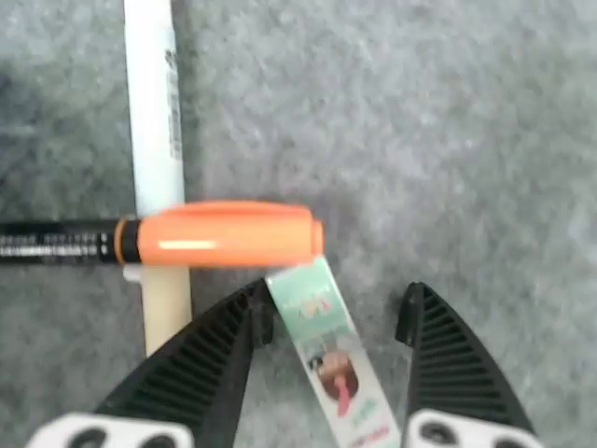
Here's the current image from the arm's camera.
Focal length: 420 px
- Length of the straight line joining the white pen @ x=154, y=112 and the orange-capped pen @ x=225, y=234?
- It comes to 1.6 in.
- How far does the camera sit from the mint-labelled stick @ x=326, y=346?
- Close to 4.9 in.
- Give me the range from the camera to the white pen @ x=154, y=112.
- Around 4.5 in.
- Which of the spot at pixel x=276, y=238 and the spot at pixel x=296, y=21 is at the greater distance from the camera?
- I'd go with the spot at pixel x=296, y=21.
